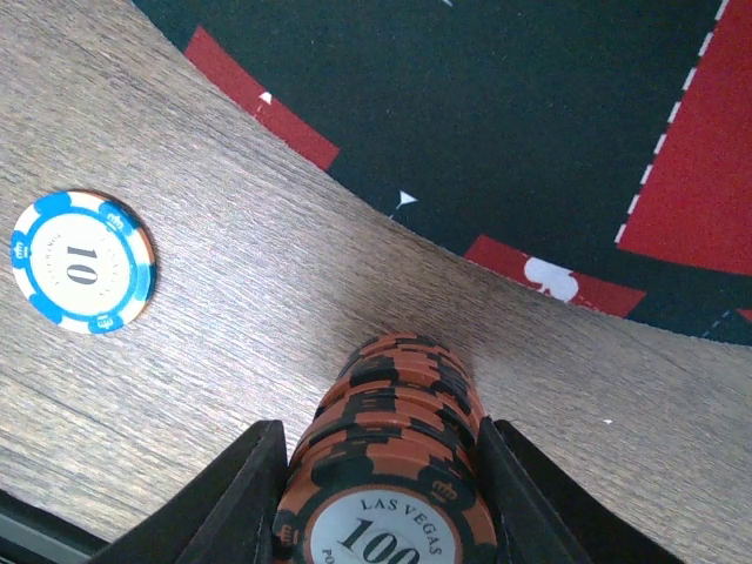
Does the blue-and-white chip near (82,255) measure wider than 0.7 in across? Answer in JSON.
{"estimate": true}
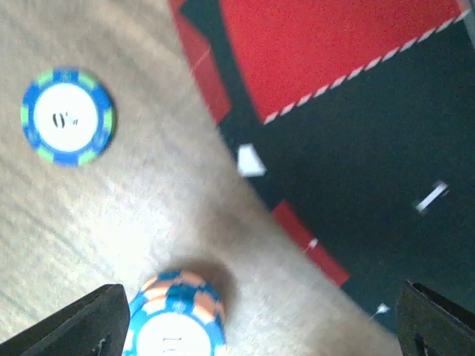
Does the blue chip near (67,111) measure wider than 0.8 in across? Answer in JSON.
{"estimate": true}
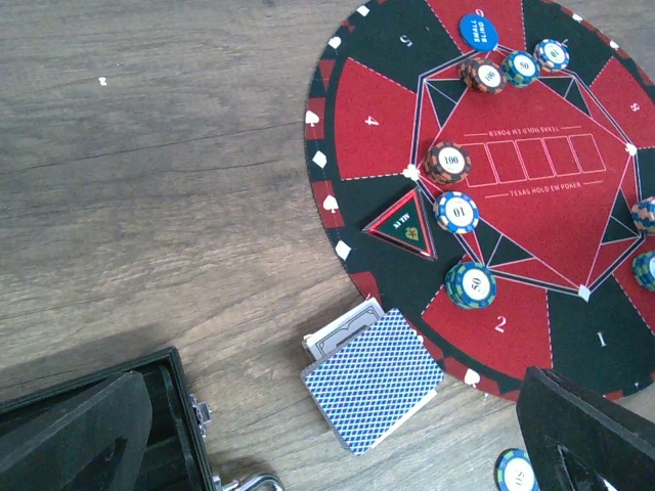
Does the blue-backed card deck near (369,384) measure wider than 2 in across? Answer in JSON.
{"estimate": true}
